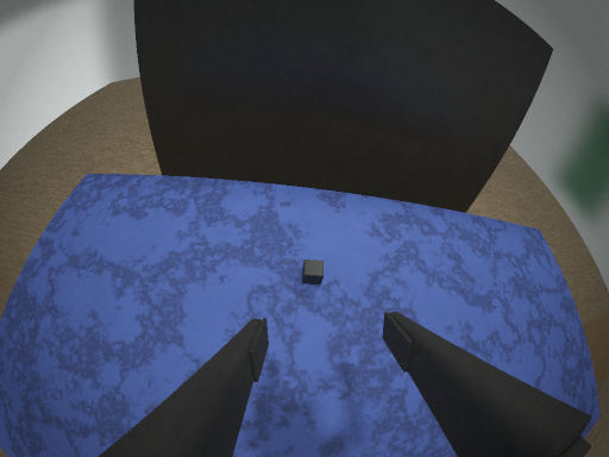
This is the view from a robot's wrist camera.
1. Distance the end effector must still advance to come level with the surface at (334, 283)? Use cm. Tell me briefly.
That'd be 19 cm.
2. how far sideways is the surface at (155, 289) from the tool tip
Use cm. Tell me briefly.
21 cm left or so.
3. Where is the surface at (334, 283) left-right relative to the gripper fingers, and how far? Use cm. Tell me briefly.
3 cm right or so.
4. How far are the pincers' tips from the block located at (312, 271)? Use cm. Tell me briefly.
Approximately 17 cm.
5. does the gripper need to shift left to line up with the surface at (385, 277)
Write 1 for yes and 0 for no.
0
